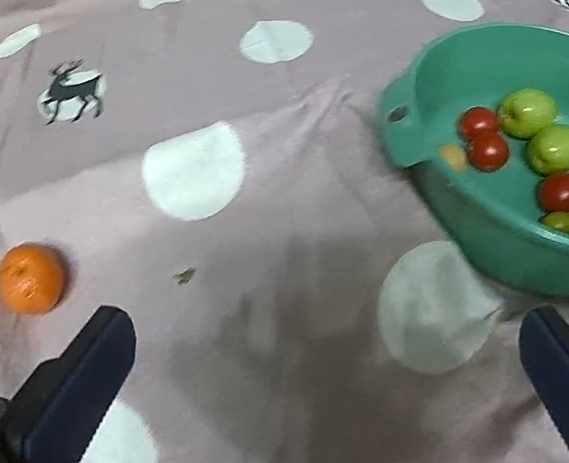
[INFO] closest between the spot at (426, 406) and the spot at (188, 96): The spot at (426, 406).
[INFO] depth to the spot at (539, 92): 298 mm.
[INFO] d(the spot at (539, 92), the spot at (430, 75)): 97 mm.
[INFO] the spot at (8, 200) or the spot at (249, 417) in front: The spot at (249, 417).
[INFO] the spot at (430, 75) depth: 279 mm.
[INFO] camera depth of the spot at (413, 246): 242 mm.
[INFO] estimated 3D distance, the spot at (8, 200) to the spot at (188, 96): 170 mm.
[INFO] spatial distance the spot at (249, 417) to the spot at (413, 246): 125 mm.
